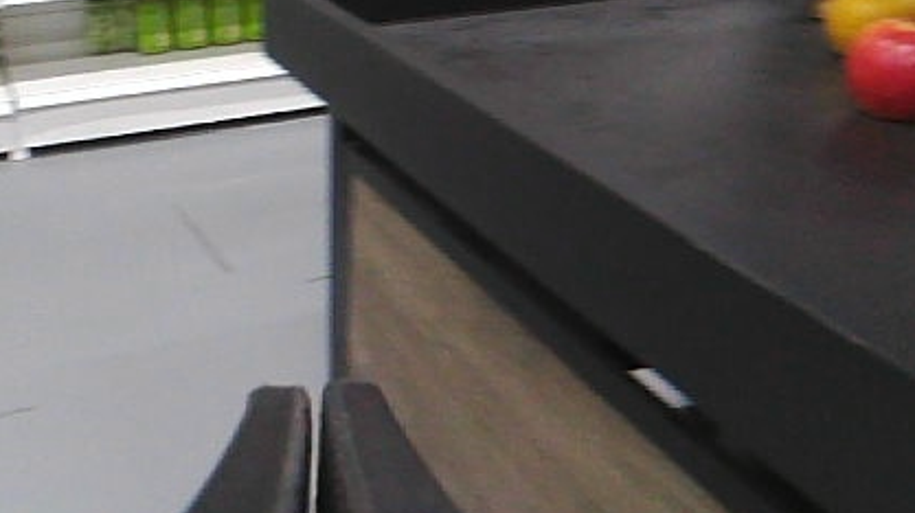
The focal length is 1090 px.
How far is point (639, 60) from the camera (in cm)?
117.1
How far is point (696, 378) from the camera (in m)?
0.635
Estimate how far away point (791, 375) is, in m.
0.560
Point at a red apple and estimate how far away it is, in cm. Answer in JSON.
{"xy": [905, 64], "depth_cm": 94.9}
